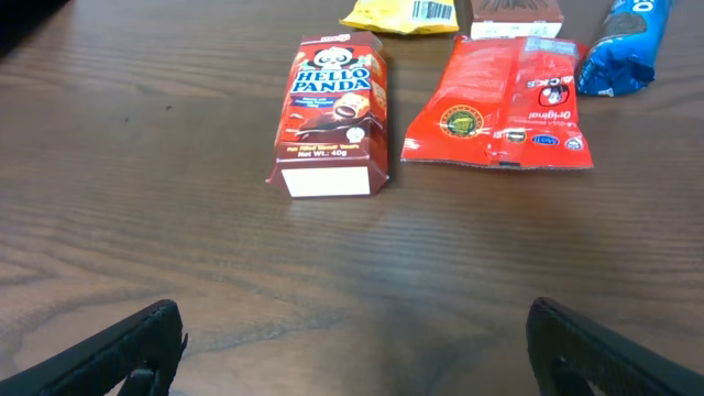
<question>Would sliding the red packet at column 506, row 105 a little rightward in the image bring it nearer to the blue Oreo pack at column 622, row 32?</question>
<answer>yes</answer>
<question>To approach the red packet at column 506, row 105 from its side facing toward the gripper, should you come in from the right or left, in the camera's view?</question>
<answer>left</answer>
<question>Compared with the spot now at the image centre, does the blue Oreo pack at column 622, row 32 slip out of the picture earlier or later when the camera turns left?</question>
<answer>earlier</answer>
